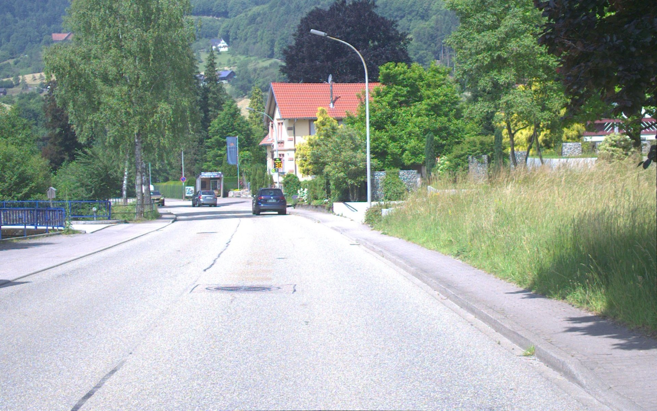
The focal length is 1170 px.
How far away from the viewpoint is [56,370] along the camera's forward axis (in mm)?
9870

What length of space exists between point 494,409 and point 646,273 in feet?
17.3

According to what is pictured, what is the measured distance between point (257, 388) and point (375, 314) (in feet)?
16.5

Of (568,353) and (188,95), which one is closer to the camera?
(568,353)

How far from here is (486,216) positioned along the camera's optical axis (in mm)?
22798

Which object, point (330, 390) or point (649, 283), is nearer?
point (330, 390)

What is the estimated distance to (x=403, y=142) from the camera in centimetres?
7145

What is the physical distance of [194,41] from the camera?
60.5 metres

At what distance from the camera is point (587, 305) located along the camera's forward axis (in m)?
13.2

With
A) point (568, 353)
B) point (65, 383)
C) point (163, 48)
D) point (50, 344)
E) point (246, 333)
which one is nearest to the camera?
point (65, 383)

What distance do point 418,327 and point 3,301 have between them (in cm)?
701

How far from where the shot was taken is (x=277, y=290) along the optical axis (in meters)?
17.4

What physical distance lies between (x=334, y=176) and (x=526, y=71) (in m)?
34.2

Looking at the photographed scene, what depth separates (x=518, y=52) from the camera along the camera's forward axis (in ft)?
128

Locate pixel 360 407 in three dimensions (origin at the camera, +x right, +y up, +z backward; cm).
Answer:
(24, -141, -808)

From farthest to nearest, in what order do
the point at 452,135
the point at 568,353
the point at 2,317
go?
1. the point at 452,135
2. the point at 2,317
3. the point at 568,353

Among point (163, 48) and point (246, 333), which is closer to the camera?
point (246, 333)

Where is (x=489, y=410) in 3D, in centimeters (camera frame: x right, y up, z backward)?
(110, -141, -792)

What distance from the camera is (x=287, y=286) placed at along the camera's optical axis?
58.6 ft

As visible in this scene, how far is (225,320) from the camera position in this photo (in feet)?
43.7

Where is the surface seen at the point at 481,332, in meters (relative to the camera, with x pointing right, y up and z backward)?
(1.62, -1.36, -12.23)

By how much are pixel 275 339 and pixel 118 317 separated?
2906 millimetres

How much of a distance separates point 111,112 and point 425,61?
23936 mm
